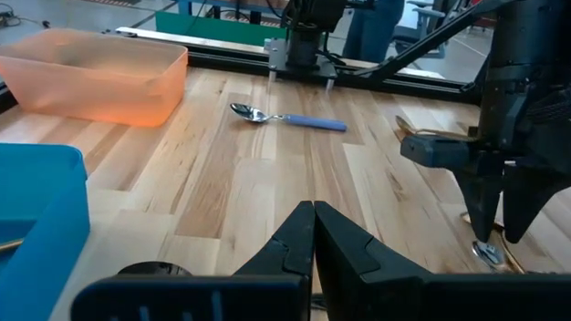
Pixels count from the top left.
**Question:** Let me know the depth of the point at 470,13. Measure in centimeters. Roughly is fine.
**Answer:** 49

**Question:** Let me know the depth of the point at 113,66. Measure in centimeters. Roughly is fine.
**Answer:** 43

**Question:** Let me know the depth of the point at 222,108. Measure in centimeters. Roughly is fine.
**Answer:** 43

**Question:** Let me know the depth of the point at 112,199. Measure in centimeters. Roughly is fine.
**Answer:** 26

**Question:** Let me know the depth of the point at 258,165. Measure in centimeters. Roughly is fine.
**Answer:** 33

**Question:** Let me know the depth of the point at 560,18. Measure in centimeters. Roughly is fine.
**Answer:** 21

